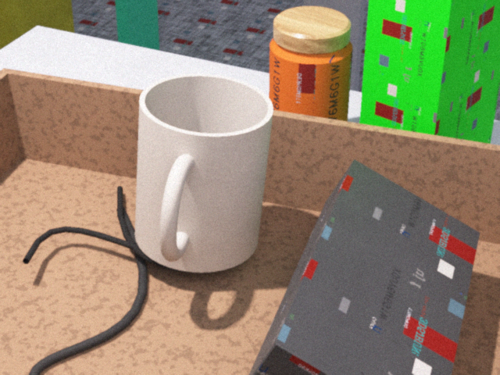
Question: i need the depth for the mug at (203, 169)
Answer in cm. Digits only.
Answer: 58

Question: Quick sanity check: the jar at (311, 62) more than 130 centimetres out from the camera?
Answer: nope

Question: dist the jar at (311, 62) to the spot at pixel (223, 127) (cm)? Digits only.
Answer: 9

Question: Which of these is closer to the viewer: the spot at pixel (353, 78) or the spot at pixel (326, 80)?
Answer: spot at pixel (326, 80)

